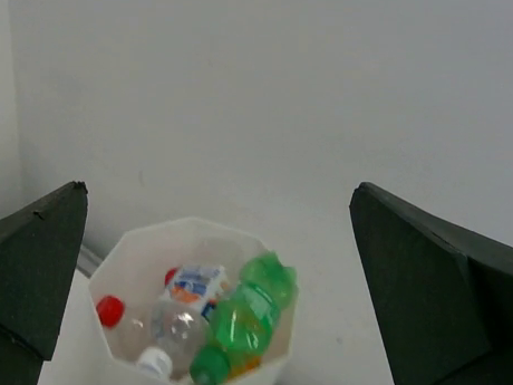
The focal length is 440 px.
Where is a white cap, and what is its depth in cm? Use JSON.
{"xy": [155, 361], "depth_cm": 40.5}
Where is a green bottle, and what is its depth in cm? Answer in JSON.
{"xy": [244, 319], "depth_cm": 44.4}
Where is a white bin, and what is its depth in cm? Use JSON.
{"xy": [131, 275], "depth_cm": 52.2}
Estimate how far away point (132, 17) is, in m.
0.663
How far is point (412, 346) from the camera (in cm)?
10.3
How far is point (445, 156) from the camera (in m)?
0.448
